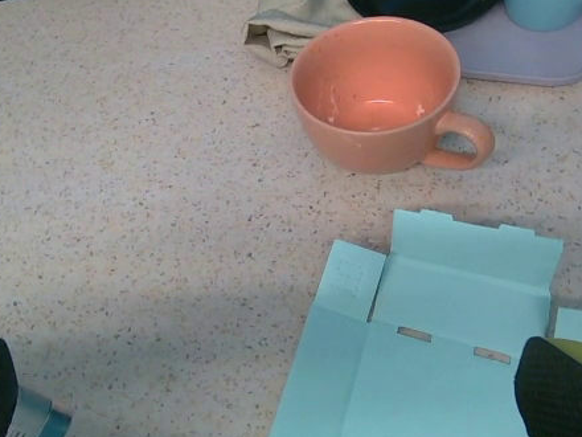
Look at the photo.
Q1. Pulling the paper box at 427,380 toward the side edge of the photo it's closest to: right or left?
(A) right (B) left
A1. A

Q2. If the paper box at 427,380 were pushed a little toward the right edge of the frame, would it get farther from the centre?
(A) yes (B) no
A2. A

